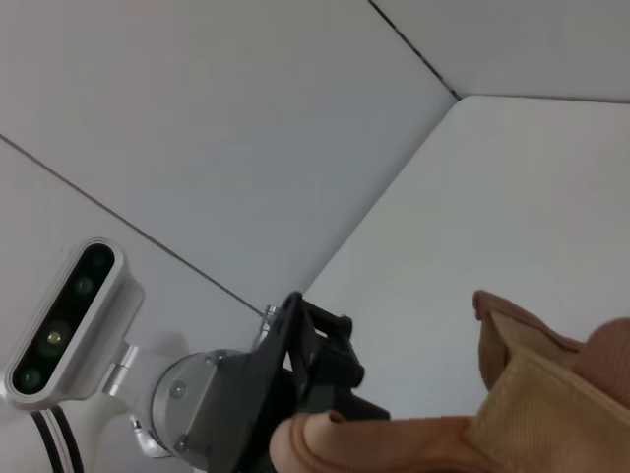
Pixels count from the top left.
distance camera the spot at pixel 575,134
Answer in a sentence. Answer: The range from the camera to the spot at pixel 575,134 is 584 millimeters.
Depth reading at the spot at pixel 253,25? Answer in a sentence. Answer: Looking through the camera, the spot at pixel 253,25 is about 716 millimeters away.
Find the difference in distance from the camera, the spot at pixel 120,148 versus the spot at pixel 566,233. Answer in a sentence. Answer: The depth offset of the spot at pixel 120,148 relative to the spot at pixel 566,233 is 179 millimeters.
